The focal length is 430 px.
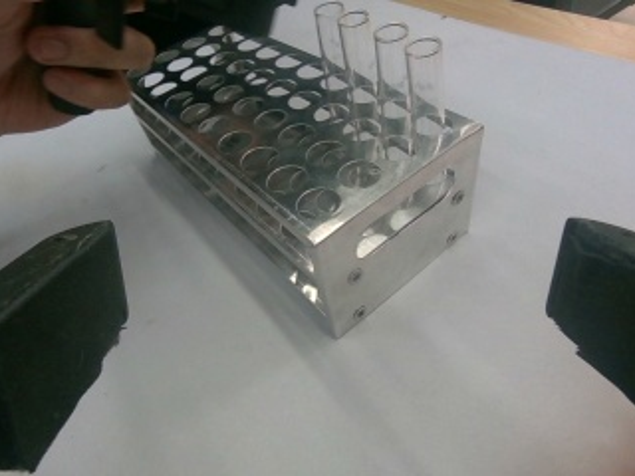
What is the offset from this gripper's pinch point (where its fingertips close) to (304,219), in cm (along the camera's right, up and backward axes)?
(-1.1, 1.4, -6.6)

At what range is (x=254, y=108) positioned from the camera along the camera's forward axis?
24.2 centimetres

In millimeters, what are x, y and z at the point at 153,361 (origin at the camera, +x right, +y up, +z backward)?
(-88, -66, -228)

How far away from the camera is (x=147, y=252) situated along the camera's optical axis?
0.930 ft

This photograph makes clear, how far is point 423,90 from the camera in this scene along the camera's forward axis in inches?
7.29

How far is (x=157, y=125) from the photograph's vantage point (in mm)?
294

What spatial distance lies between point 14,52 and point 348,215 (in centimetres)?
16.9

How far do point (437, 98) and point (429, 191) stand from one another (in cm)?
4.4

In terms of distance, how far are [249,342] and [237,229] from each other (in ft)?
0.282

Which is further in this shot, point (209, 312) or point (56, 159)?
point (56, 159)

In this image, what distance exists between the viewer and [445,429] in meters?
0.184

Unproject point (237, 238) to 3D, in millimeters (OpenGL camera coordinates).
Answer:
(-52, -1, -280)

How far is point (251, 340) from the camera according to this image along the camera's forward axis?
228 mm

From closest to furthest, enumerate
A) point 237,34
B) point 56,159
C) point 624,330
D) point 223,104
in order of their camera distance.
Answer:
1. point 624,330
2. point 223,104
3. point 237,34
4. point 56,159

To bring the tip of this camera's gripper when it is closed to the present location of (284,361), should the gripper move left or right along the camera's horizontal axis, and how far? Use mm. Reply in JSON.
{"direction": "left", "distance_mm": 22}

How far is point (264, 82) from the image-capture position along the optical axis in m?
0.260

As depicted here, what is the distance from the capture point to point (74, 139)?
1.310 feet

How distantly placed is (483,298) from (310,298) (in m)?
0.088

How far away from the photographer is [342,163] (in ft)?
0.646

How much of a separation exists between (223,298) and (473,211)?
6.22 inches

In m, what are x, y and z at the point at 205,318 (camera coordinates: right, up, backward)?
(-0.063, -0.045, -0.242)

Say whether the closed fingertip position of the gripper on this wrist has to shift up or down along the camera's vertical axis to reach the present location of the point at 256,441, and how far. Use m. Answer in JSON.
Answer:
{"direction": "down", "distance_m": 0.085}

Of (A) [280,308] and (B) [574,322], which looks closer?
(B) [574,322]

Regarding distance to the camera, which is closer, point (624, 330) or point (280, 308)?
point (624, 330)

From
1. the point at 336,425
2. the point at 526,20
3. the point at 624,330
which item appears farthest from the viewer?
the point at 526,20

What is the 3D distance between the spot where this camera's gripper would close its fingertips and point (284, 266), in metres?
0.127

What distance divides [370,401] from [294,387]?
1.43 inches
